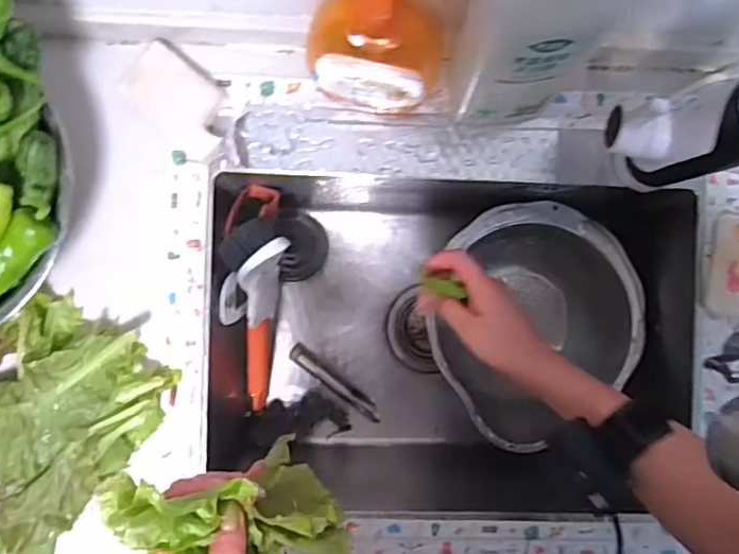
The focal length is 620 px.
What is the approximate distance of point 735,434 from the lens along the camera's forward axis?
334mm

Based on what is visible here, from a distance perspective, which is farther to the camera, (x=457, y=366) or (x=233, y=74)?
(x=457, y=366)

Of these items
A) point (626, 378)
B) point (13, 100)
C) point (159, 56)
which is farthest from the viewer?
point (626, 378)

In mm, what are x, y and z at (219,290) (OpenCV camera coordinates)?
(-141, 12, 587)

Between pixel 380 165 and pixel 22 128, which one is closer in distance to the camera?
pixel 22 128

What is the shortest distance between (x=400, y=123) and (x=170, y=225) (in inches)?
9.02

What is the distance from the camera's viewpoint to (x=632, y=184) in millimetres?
555

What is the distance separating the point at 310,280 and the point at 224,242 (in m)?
0.18

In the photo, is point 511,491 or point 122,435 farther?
point 511,491

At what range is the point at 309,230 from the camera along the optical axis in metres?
0.71

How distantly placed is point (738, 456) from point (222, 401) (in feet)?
1.69

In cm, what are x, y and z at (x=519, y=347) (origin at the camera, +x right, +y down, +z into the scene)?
(12.6, 5.9, 51.3)

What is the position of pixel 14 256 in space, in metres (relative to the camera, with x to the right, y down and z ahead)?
(-0.264, -0.015, 0.471)

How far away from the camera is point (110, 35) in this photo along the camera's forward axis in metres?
0.56

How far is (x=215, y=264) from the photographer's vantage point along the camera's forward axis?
1.860 feet

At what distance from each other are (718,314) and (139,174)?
1.795ft

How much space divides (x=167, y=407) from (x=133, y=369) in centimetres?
4.5

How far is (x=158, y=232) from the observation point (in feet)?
1.85

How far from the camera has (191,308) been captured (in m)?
0.56

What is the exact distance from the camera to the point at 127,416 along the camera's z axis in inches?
21.27

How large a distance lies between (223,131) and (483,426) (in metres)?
0.38

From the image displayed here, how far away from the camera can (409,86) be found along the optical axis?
50.7 centimetres

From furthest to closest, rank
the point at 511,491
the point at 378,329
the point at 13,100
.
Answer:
the point at 511,491 → the point at 378,329 → the point at 13,100
